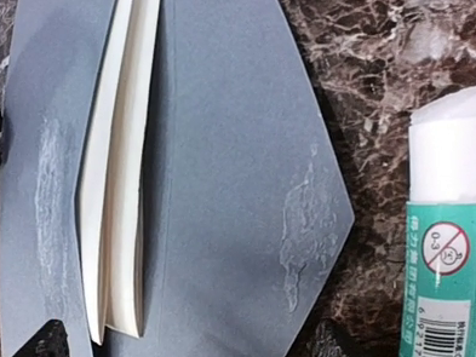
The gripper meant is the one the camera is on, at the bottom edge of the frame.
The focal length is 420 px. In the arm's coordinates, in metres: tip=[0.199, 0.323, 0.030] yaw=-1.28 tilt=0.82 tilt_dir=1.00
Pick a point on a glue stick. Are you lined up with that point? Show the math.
Glue stick: at (459, 208)
Spot straight below the gripper: (226, 323)
Offset right in the image ≈ 0.060 m
Offset up in the image ≈ 0.032 m
Image right, in the arm's axes = (cos(yaw), sin(yaw)) = (cos(-1.28), sin(-1.28)) = (0.287, -0.958)
Image up, in the arm's axes = (-sin(yaw), cos(yaw)) = (0.958, 0.287)
Move = offset right × image right + offset up × image up = 0.060 × (0.287, -0.958) + 0.032 × (0.958, 0.287) = (0.048, -0.048) m
Target = tip + move = (0.199, 0.323) + (0.048, -0.048) = (0.247, 0.275) m
Length of the move = √(0.048² + (-0.048)²) = 0.068 m
Lined up (within 0.02 m)? 0.068 ≥ 0.02, so no
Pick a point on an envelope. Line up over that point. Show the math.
Envelope: at (250, 216)
Spot straight below the gripper: (226, 323)
Offset right in the image ≈ 0.006 m
Offset up in the image ≈ 0.031 m
Image right, in the arm's axes = (cos(yaw), sin(yaw)) = (cos(-1.28), sin(-1.28)) = (0.287, -0.958)
Image up, in the arm's axes = (-sin(yaw), cos(yaw)) = (0.958, 0.287)
Move = offset right × image right + offset up × image up = 0.006 × (0.287, -0.958) + 0.031 × (0.958, 0.287) = (0.031, 0.003) m
Target = tip + move = (0.199, 0.323) + (0.031, 0.003) = (0.230, 0.326) m
Length of the move = √(0.031² + 0.003²) = 0.031 m
Lined up to begin with (within 0.02 m)? 0.031 ≥ 0.02, so no
